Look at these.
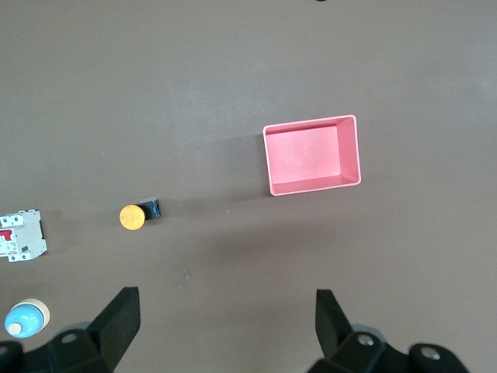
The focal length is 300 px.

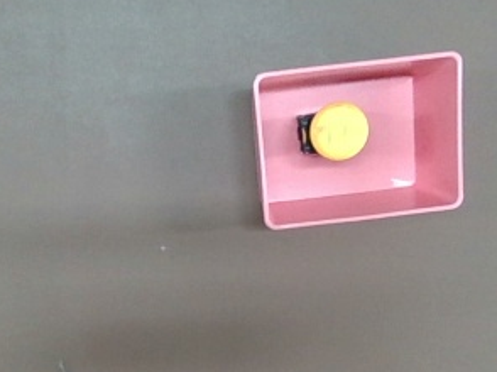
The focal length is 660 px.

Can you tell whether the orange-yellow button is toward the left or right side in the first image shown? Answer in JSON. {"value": "left"}
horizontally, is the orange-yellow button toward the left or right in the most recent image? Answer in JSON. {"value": "right"}
